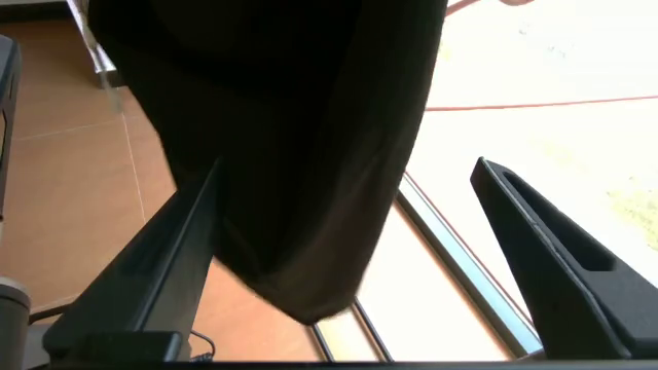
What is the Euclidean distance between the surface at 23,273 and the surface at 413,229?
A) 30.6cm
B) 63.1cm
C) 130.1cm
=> C)
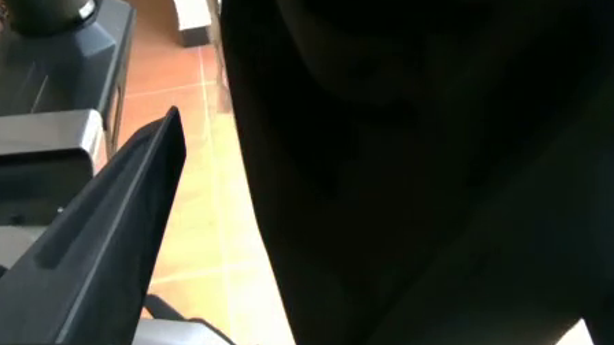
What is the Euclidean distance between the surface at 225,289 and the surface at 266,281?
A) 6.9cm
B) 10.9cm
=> B)
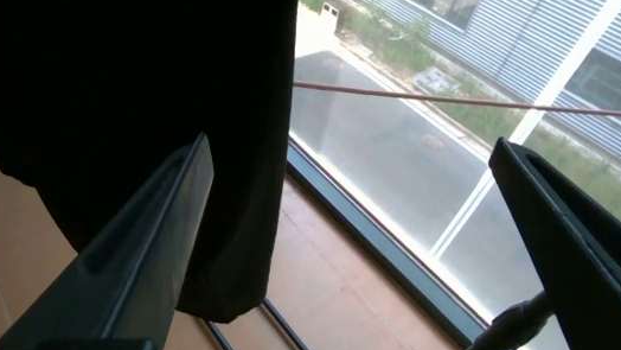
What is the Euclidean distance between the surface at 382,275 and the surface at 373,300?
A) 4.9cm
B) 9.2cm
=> B)
